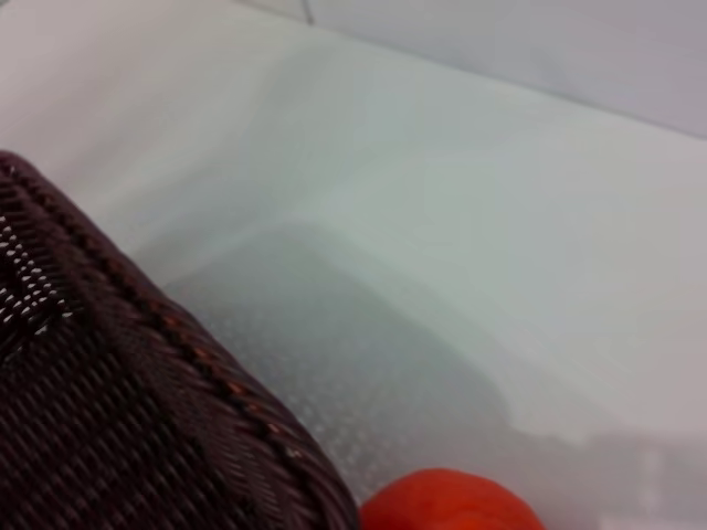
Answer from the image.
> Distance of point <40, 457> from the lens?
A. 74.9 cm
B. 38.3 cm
B
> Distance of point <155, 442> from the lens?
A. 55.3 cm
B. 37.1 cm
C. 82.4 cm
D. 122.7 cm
B
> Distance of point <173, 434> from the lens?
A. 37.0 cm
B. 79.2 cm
A
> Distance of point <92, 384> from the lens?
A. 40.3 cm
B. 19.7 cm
A
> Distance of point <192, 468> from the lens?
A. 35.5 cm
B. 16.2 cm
A
